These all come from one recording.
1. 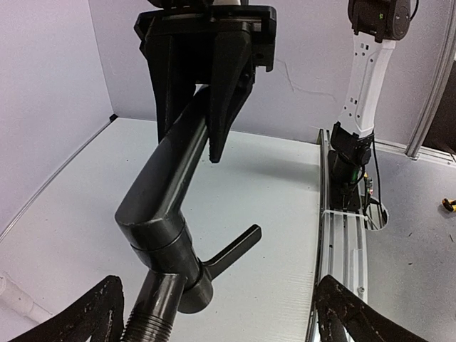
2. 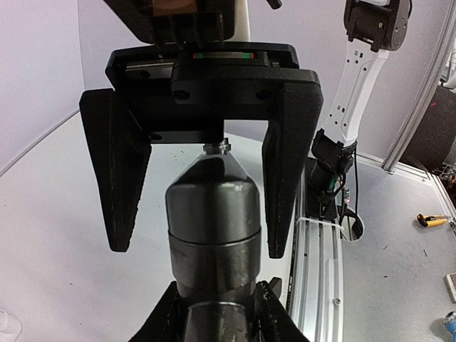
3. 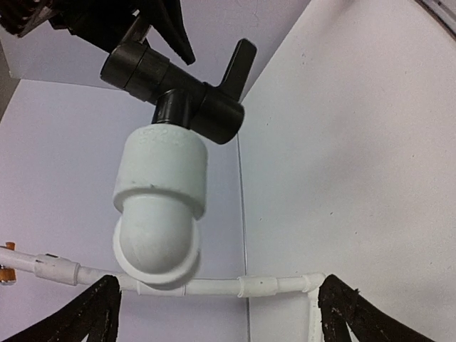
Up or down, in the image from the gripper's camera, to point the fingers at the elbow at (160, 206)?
Up.
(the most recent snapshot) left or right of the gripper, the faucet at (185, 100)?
Left.
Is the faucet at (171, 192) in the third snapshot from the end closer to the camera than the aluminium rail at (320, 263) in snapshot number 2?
Yes.
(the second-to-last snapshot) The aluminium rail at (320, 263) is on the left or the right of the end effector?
Right.
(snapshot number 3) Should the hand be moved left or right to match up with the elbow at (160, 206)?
Left.
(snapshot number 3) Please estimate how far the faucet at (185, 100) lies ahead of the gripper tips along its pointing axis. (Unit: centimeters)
5.8 cm.
